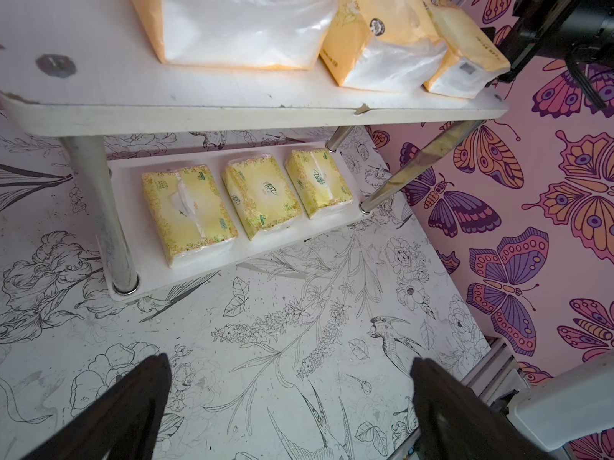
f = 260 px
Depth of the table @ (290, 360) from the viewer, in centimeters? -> 42.7 cm
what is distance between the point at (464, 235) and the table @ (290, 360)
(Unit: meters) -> 0.560 m
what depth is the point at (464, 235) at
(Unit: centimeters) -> 71.2 cm
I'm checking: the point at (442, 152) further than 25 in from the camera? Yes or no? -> No
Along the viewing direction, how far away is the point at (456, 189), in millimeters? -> 704 mm
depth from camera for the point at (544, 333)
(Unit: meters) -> 0.624 m
